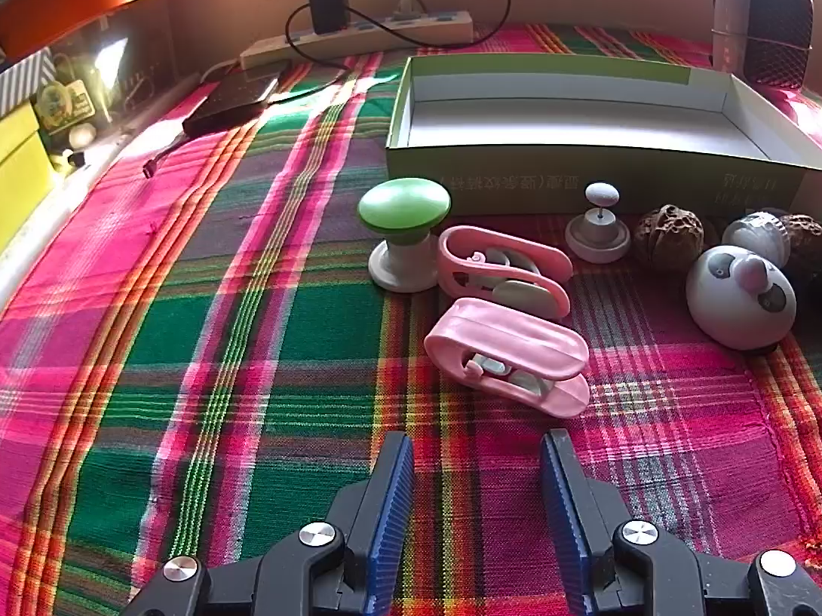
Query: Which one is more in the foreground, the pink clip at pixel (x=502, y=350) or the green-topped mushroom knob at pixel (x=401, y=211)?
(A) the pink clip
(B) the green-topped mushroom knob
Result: A
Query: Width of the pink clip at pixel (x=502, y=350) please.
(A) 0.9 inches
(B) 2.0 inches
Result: A
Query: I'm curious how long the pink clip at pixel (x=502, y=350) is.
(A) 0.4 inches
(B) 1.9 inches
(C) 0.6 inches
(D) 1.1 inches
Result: B
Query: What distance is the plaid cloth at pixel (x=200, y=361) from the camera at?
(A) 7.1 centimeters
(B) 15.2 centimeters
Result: B
